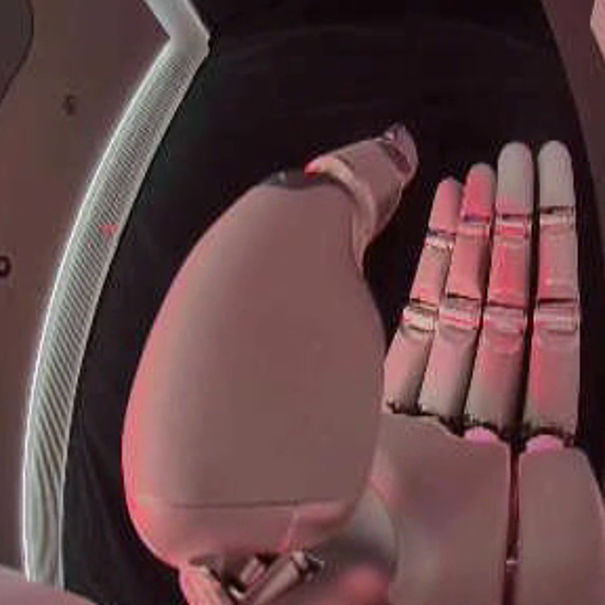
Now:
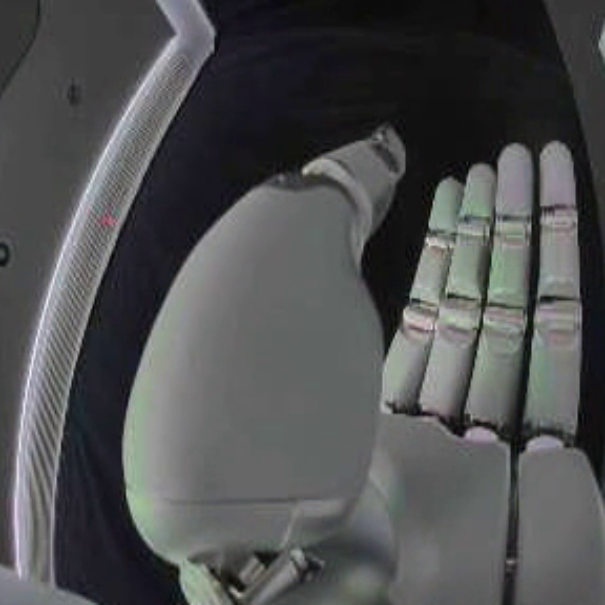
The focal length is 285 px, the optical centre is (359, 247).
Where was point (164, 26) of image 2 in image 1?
[159, 30]
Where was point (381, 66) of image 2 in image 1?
[375, 60]
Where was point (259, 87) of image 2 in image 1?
[255, 86]
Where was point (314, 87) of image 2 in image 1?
[309, 84]
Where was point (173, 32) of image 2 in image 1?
[167, 36]
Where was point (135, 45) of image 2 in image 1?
[131, 49]
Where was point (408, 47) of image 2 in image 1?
[402, 40]
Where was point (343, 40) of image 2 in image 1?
[337, 37]
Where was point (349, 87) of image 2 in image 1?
[344, 82]
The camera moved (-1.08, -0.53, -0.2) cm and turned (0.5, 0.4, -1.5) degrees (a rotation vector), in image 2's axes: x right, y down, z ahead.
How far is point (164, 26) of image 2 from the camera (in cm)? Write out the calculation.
Match in image 1: (159, 30)
Lens distortion: too large to triangulate
Depth by eye ~ 126.4 cm
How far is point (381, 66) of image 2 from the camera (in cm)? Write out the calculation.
Match in image 1: (375, 60)
Lens distortion: too large to triangulate
Depth by eye ~ 90.7 cm
